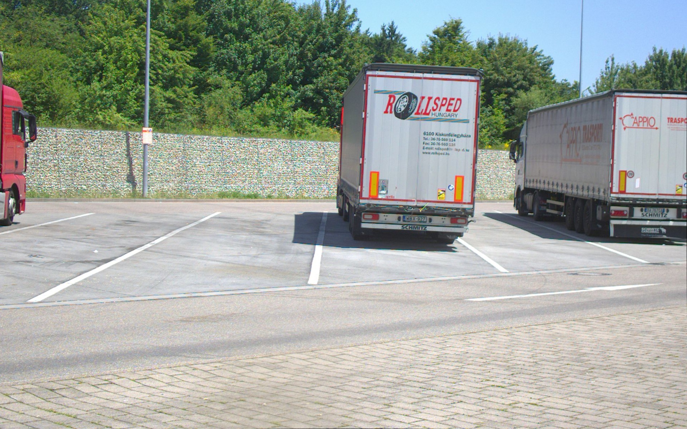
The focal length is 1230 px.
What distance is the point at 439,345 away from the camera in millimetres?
10549

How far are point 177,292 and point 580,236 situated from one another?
18.7 metres

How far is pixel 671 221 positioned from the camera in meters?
32.1

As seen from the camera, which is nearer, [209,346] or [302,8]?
[209,346]

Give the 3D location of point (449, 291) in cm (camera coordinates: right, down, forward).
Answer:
(158, 118, 1790)

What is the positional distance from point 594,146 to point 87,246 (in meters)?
16.9

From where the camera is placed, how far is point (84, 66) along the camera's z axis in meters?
51.9

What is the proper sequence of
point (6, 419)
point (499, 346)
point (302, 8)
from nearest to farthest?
point (6, 419) < point (499, 346) < point (302, 8)

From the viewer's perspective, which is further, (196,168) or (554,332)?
(196,168)

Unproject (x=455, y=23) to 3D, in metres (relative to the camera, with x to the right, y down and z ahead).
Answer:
(6.49, -10.53, 69.67)

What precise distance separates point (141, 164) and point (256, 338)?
37252 mm

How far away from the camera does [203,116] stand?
5357 centimetres

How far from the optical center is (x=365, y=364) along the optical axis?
31.4ft

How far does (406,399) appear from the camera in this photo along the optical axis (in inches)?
322

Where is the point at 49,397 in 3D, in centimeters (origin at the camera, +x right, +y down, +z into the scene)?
(-184, 117, 773)

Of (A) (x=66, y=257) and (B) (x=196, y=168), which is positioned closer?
(A) (x=66, y=257)

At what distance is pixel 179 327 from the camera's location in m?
13.0

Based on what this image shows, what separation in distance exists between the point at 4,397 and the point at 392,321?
661 centimetres

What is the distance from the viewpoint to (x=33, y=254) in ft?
72.4

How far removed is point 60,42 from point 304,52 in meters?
12.2

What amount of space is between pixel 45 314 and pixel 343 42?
4753 cm

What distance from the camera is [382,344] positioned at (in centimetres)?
1069

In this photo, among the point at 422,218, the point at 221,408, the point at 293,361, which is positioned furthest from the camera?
the point at 422,218
